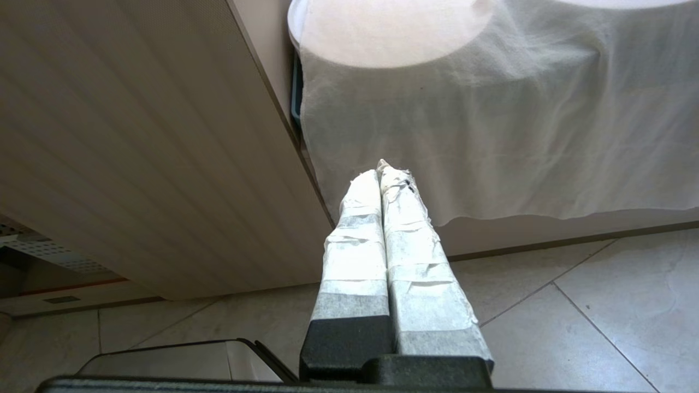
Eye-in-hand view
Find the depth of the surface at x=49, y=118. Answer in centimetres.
34 cm

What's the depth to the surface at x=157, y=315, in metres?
0.81 m

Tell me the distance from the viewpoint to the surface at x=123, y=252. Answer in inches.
23 in

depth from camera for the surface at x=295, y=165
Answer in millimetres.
431 mm

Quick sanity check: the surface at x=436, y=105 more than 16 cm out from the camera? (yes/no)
yes

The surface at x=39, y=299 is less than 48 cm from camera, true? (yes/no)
no

